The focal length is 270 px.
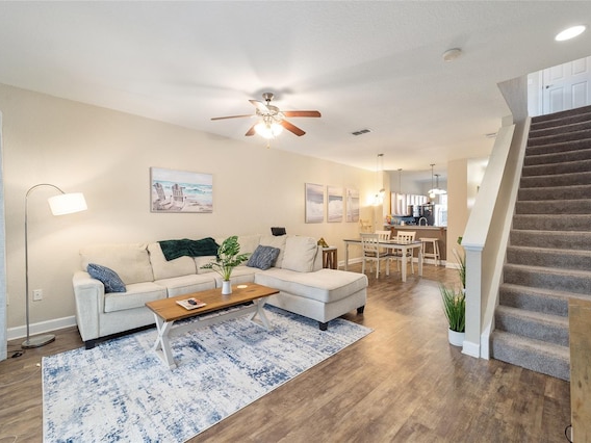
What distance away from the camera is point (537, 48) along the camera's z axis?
2.31m

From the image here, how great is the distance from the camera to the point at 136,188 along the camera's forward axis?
3.73 metres

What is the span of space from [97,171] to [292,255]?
274cm

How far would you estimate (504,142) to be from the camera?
333 centimetres

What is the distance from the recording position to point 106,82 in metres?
2.82

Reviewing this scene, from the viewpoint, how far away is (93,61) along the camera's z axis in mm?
2445

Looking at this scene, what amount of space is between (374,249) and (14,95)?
581cm

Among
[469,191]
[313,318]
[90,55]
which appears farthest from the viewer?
[469,191]

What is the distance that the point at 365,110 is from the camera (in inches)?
140

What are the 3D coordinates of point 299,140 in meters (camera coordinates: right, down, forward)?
(0.06, -1.47, 4.97)

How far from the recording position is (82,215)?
331 cm

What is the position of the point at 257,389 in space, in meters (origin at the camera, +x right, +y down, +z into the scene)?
(-0.28, 1.23, 2.00)

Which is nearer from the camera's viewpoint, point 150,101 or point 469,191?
point 150,101

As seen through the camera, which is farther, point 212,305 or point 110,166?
point 110,166

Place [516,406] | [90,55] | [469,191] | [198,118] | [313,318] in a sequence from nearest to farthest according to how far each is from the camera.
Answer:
1. [516,406]
2. [90,55]
3. [313,318]
4. [198,118]
5. [469,191]

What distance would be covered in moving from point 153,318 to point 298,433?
215 centimetres

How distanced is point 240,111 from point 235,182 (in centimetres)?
150

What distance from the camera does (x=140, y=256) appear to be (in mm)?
3462

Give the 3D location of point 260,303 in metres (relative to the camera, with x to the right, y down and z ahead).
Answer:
(-0.39, 0.91, 3.05)

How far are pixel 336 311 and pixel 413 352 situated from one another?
87 centimetres

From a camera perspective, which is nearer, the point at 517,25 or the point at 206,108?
the point at 517,25

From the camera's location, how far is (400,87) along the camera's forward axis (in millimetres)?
2958

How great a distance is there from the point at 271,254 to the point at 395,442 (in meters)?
2.86
